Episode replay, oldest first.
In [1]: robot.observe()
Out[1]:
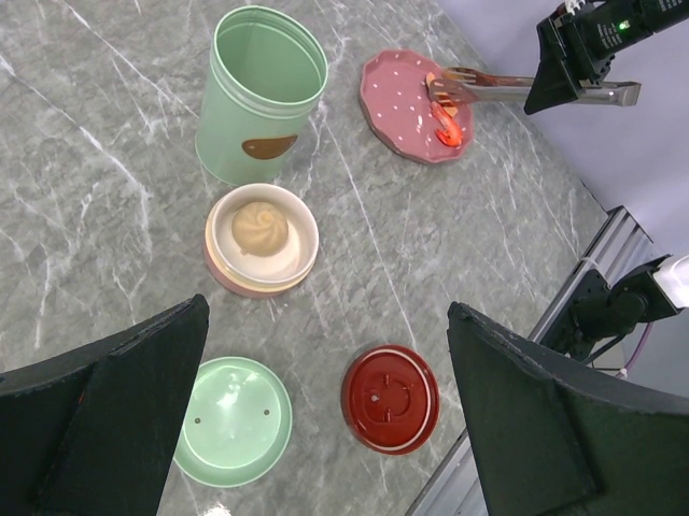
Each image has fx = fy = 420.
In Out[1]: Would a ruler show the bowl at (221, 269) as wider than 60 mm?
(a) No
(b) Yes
(b) Yes
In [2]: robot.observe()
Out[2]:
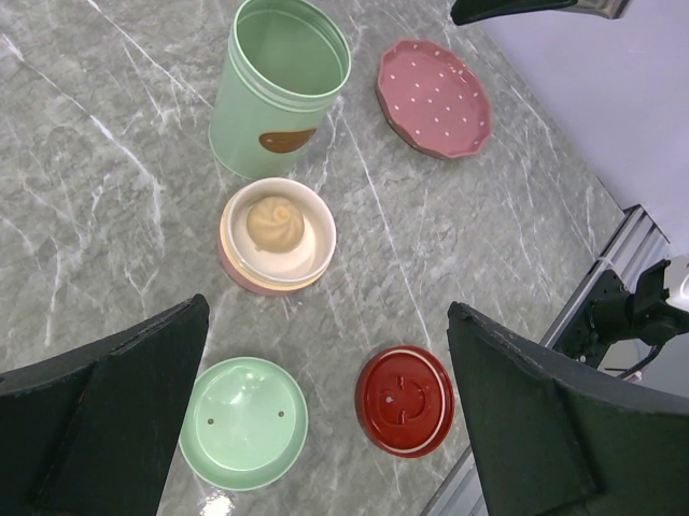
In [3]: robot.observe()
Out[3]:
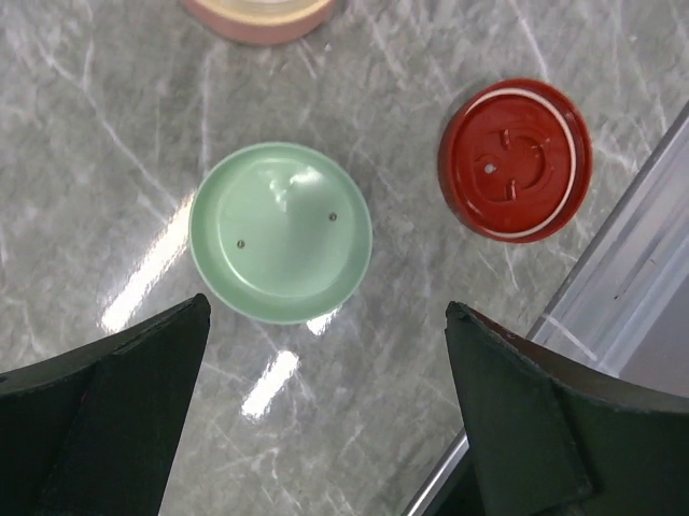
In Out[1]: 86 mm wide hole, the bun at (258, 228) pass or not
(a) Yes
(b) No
(a) Yes
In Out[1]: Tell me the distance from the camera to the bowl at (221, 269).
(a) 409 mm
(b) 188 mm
(a) 409 mm
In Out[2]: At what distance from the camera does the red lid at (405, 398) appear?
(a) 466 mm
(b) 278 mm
(a) 466 mm
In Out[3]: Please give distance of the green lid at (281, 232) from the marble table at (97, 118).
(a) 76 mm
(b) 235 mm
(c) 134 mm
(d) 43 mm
(c) 134 mm
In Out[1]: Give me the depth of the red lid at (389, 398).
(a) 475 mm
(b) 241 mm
(a) 475 mm
